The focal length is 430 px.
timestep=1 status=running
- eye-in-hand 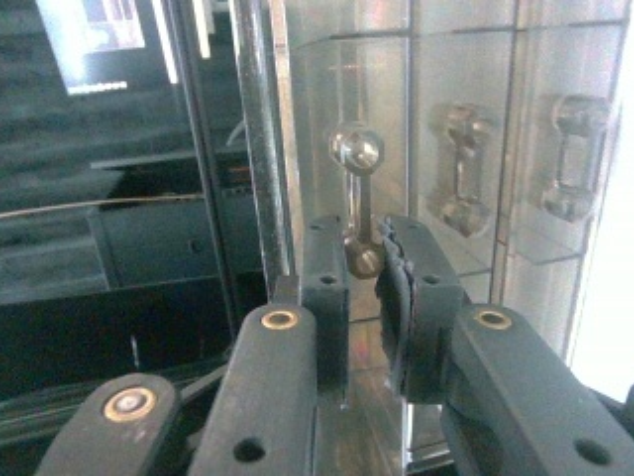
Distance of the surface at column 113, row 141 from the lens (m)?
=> From where the picture was taken, the surface at column 113, row 141 is about 1.73 m away.
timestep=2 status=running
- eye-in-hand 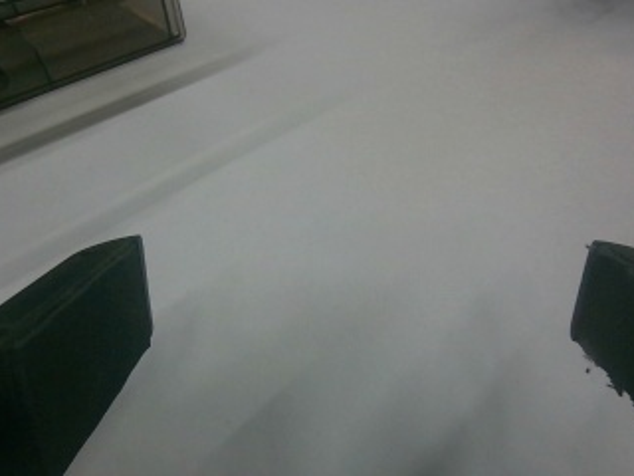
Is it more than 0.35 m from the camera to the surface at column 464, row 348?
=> No.
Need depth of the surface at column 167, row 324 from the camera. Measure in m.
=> The z-distance from the camera to the surface at column 167, row 324 is 0.14 m.
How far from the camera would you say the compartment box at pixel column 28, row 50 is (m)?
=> From the viewpoint of this photo, the compartment box at pixel column 28, row 50 is 0.21 m away.
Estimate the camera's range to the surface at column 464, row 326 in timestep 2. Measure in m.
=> The range from the camera to the surface at column 464, row 326 in timestep 2 is 0.15 m.
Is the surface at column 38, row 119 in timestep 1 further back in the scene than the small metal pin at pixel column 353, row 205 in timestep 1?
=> Yes.
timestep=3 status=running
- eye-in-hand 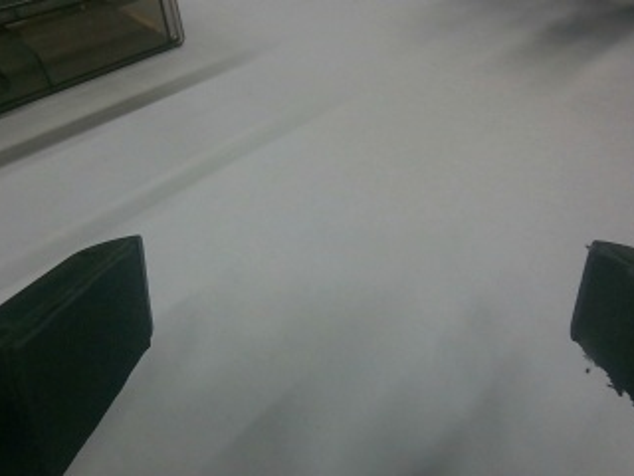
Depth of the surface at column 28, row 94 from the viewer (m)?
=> The surface at column 28, row 94 is at a depth of 0.22 m.
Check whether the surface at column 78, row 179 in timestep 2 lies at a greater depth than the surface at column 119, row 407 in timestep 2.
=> Yes.
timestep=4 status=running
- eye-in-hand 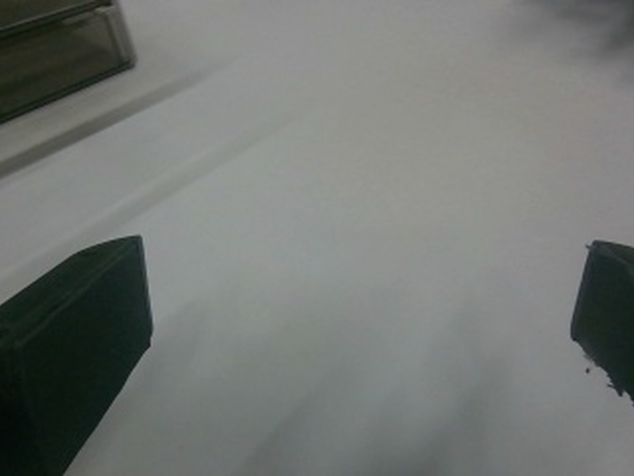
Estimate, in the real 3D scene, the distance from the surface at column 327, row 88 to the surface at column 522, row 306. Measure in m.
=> The distance separating the surface at column 327, row 88 and the surface at column 522, row 306 is roughly 0.16 m.
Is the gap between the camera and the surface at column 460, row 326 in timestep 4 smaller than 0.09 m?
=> No.
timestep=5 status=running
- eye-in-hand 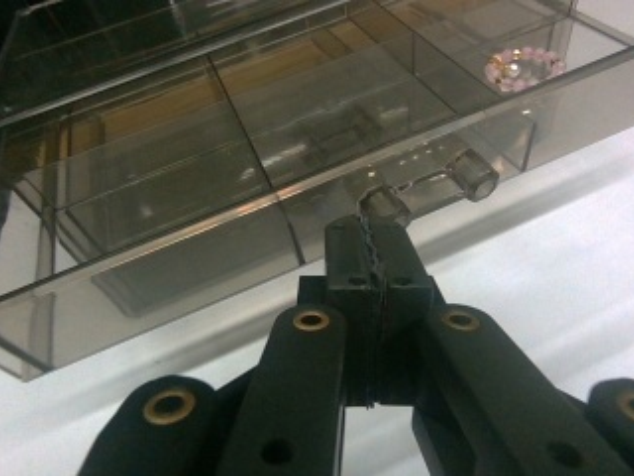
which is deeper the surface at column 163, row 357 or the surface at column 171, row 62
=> Comparing how far the surface at column 163, row 357 and the surface at column 171, row 62 are from the camera, the farther is the surface at column 163, row 357.
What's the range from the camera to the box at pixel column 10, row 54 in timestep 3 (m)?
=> The distance from the camera to the box at pixel column 10, row 54 in timestep 3 comes out to 0.21 m.
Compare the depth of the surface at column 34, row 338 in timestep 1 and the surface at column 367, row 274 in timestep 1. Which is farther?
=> Between the surface at column 34, row 338 in timestep 1 and the surface at column 367, row 274 in timestep 1, the object deeper in the scene is the surface at column 34, row 338 in timestep 1.
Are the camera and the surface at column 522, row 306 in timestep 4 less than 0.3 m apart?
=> Yes.
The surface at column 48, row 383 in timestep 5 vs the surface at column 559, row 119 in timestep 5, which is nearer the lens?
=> Weighing the surface at column 48, row 383 in timestep 5 against the surface at column 559, row 119 in timestep 5 for camera distance, the nearer is the surface at column 559, row 119 in timestep 5.
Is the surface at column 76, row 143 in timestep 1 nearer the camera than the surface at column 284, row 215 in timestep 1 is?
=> No.
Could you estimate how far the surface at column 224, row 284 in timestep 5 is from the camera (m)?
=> The camera sees the surface at column 224, row 284 in timestep 5 at a depth of 0.12 m.
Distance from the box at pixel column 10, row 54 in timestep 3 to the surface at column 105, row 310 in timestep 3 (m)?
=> The distance from the surface at column 105, row 310 in timestep 3 to the box at pixel column 10, row 54 in timestep 3 is 0.20 m.
